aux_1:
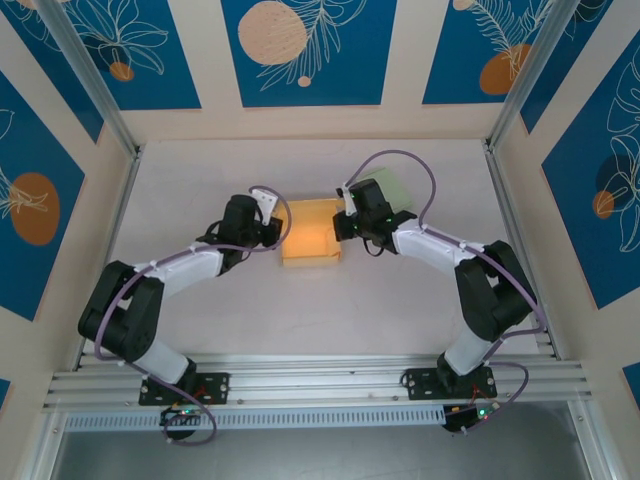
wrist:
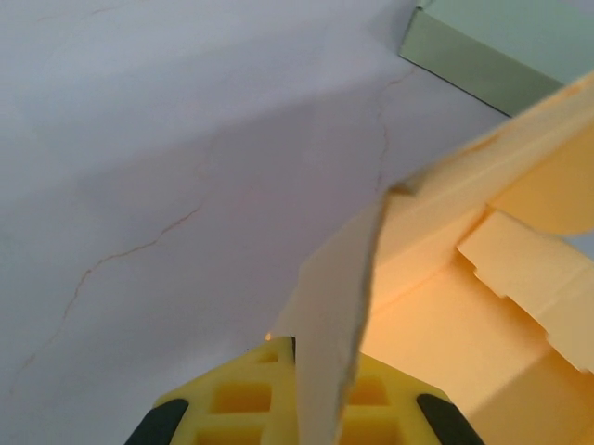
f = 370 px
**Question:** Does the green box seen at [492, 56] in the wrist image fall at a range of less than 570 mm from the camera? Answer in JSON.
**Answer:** {"answer": true}

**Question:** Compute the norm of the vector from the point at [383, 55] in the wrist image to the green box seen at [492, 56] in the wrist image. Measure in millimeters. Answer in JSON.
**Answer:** {"answer_mm": 85}

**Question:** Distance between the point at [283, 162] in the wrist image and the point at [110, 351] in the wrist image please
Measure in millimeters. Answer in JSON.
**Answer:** {"answer_mm": 150}

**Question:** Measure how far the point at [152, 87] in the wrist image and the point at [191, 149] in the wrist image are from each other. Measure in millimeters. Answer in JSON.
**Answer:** {"answer_mm": 65}

